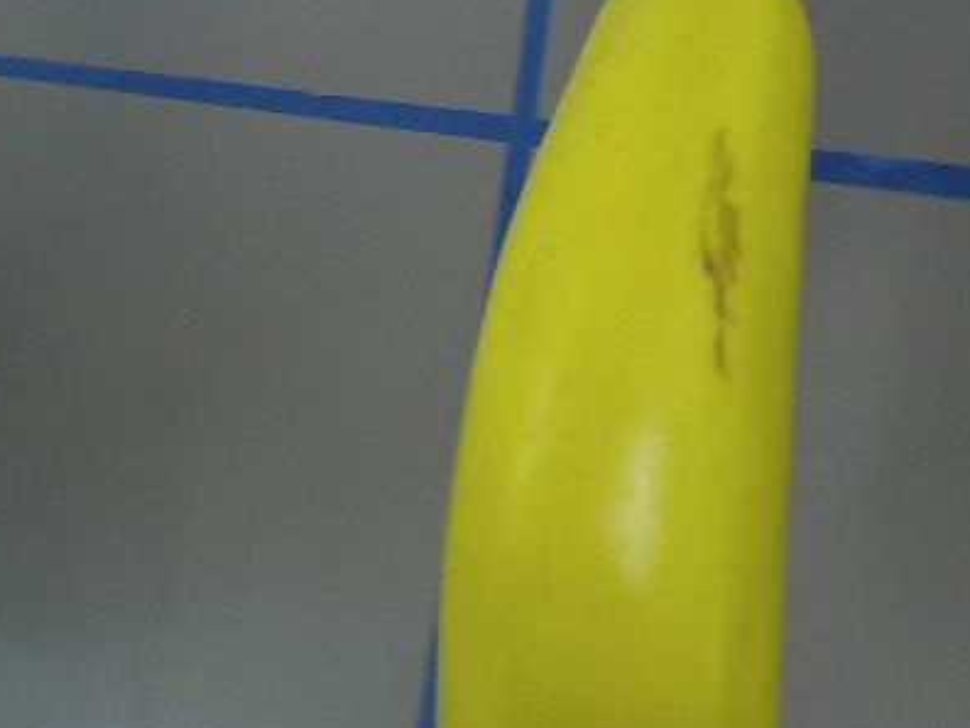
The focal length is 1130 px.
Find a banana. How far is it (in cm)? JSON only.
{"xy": [611, 599], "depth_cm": 11.6}
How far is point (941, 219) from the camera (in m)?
0.342
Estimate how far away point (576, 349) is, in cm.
12.5
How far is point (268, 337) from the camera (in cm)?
47.4
